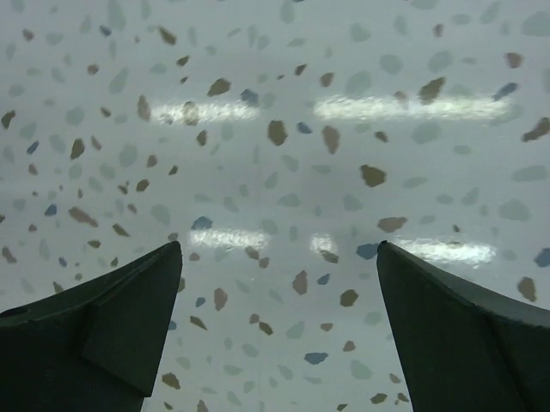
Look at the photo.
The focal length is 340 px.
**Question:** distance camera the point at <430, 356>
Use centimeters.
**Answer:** ~9.7 centimeters

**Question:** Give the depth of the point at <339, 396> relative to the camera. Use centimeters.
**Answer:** ~28.3 centimeters

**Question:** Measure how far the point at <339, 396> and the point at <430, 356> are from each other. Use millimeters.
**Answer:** ~217 millimeters

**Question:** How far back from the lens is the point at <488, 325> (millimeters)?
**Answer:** ~70 millimeters

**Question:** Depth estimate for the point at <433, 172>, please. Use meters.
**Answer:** ~0.238 meters

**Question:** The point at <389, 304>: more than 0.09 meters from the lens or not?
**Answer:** yes

